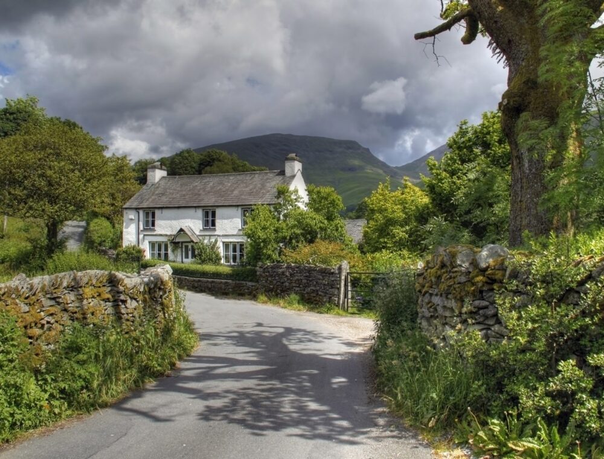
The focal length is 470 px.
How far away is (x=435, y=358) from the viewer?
664 cm

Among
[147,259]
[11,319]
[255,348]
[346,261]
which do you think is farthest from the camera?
[147,259]

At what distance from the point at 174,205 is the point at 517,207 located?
34.6 meters

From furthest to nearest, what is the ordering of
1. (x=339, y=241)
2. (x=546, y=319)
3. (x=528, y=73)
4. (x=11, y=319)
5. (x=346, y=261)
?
(x=339, y=241), (x=346, y=261), (x=528, y=73), (x=11, y=319), (x=546, y=319)

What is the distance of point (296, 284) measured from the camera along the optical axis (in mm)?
19359

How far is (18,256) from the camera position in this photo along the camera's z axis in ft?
83.3

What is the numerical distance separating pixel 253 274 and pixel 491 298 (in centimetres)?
1746

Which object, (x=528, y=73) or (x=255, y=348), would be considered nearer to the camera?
(x=528, y=73)

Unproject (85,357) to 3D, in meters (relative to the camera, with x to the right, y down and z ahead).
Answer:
(-3.17, 1.87, 6.93)

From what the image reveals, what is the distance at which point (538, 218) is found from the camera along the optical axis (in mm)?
7812

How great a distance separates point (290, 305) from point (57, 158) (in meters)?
15.1

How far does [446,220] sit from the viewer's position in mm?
19297

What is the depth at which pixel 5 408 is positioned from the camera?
5.73 meters

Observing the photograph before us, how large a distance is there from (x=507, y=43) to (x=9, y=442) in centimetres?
981

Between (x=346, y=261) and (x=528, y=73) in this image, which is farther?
(x=346, y=261)

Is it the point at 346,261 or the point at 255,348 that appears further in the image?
the point at 346,261

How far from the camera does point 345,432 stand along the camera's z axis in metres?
5.85

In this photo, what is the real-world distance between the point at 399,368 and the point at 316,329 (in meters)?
6.75

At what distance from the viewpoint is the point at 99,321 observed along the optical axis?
7.73m

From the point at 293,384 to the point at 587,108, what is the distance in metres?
5.92

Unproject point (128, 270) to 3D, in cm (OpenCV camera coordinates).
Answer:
(-722, 172, 1966)

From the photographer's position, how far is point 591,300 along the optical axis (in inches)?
185

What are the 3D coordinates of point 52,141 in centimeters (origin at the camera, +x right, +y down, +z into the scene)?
(-1278, -451, 2427)
